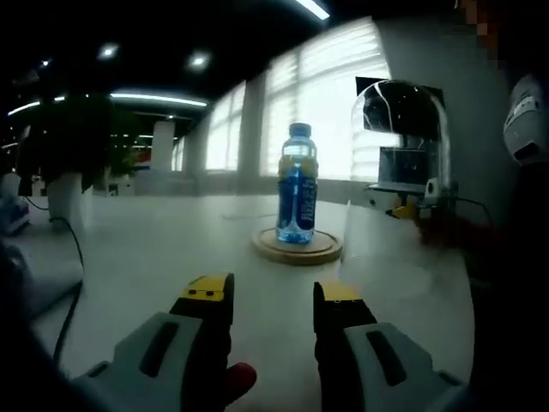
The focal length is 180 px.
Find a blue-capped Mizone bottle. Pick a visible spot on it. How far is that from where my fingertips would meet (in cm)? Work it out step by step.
Where the fingertips would meet: pixel (275, 268), depth ≈ 12.4 cm
Blue-capped Mizone bottle: pixel (298, 165), depth ≈ 29.3 cm
Forward = object depth - fingertip depth = 29.3 - 12.4 = 16.9 cm
Right of the fingertips ≈ 3.4 cm
Down from the fingertips ≈ -10.6 cm
Straight-line distance = sqrt(forward^2 + right^2 + down^2) = sqrt(16.9^2 + 3.4^2 + (-10.6)^2) = 20.2 cm
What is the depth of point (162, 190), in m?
0.969
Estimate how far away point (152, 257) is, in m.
0.226
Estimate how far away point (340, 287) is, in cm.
9.5
